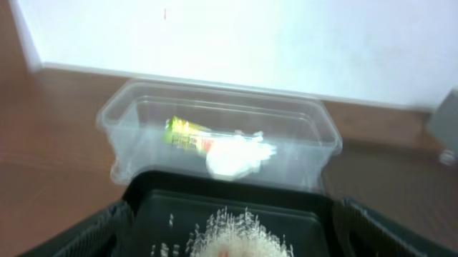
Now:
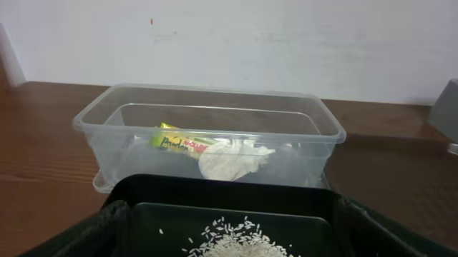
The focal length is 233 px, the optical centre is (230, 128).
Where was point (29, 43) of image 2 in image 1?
[48, 32]
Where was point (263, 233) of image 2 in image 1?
[261, 223]
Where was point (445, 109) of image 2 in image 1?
[444, 118]
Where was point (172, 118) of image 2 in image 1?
[182, 112]
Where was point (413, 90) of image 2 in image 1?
[416, 96]
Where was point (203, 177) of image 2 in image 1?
[209, 174]
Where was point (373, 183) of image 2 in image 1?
[365, 186]
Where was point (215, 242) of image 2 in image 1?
[218, 234]
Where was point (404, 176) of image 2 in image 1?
[396, 181]
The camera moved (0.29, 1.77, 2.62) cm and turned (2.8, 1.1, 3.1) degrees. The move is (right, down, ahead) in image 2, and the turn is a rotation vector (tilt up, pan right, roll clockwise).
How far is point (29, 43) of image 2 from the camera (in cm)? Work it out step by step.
Match in image 1: (48, 32)
Lens distortion: small
With the camera's turn undone = (48, 32) rotated by (-2.8, -1.1, -3.1) degrees = (39, 54)
Shift in y = 54 - 43 = 11 px
Pixels from centre = 54 - 128 = -74 px
Depth = (focal length * move down - pixels from centre * move ahead) / shift = (233 * 1.77 - (-74) * 2.62) / 11 = (412.41 - (-193.88)) / 11 = 606.29 / 11 = 55.1 cm
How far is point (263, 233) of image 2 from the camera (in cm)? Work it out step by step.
Match in image 1: (261, 223)
Lens distortion: small
With the camera's turn undone = (261, 223) rotated by (-2.8, -1.1, -3.1) degrees = (263, 235)
Shift in y = 235 - 233 = 2 px, too small to triangulate
Depth ≈ 26.5 cm
